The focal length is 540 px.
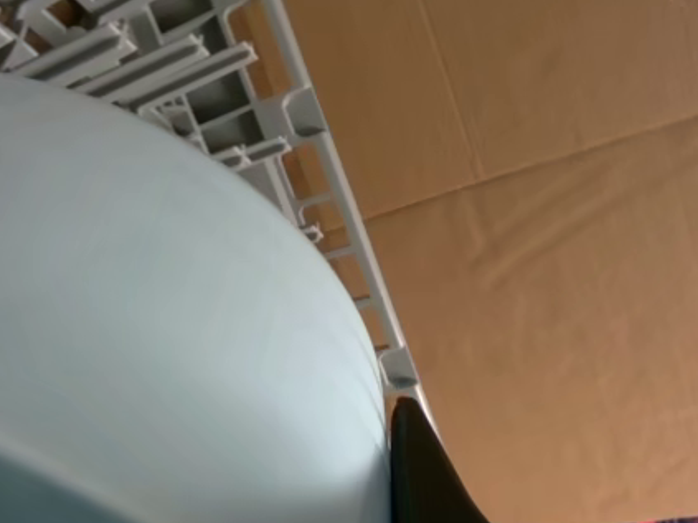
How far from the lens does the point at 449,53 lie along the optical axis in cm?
48.5

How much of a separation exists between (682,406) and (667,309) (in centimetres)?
10.9

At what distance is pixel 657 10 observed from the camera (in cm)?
42.5

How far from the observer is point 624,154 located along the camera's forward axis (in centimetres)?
46.7

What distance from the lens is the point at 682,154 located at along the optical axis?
453 millimetres

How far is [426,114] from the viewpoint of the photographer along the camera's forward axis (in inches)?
20.04

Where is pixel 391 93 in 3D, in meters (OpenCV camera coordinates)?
(0.042, -0.163, 0.512)

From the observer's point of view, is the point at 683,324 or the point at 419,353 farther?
the point at 419,353

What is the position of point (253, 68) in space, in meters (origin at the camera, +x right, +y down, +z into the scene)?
(-0.062, -0.126, 0.350)

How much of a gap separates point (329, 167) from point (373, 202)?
0.668ft

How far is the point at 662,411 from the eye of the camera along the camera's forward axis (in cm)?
53.3

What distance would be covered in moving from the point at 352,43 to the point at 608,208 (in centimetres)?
28.8

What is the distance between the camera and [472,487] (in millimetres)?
627

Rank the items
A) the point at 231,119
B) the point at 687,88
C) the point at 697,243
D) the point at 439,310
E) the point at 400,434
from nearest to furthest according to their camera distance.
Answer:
the point at 400,434
the point at 231,119
the point at 687,88
the point at 697,243
the point at 439,310

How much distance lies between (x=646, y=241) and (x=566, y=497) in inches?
12.12

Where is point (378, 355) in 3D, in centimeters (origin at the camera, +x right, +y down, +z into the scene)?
(2.2, 6.7, 38.8)

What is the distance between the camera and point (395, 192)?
54.3 centimetres

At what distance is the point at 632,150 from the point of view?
0.465 meters

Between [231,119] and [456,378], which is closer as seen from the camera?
[231,119]

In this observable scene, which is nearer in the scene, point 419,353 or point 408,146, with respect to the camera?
point 408,146

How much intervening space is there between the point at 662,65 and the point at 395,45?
23.5cm

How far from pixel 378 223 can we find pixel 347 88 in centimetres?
13.9

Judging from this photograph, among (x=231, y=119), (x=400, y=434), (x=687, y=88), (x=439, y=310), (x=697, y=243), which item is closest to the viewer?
(x=400, y=434)
